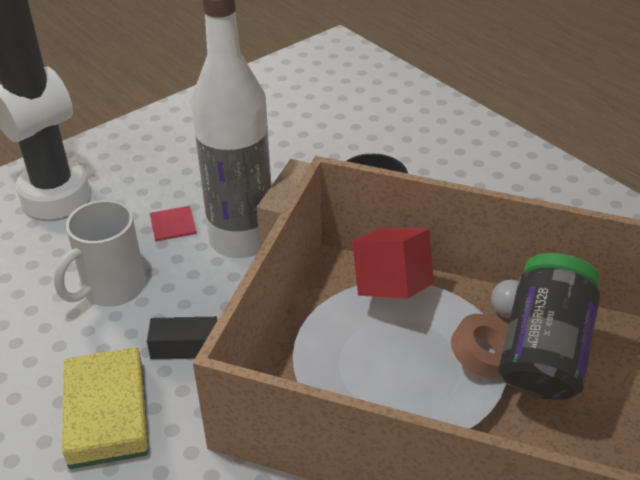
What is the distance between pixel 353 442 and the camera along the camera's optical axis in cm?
71.3

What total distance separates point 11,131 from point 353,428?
523 millimetres

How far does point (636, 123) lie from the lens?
2826mm

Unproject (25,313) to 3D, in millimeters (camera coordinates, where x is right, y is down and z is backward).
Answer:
(-311, 78, -927)

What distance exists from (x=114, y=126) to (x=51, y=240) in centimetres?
23.2

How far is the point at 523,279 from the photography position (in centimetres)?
80.8

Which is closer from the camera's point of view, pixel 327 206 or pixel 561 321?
pixel 561 321

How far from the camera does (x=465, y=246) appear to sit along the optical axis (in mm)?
927

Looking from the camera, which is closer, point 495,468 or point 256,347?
point 495,468

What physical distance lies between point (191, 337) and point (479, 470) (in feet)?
1.04

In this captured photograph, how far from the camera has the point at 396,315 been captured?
2.972ft

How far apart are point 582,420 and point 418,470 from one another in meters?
0.20

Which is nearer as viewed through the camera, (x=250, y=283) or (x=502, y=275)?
(x=250, y=283)

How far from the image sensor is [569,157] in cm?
111.8

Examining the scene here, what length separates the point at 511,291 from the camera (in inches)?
34.81

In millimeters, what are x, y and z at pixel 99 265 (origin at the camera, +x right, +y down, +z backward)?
(-224, 26, -893)

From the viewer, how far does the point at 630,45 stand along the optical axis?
3194 mm
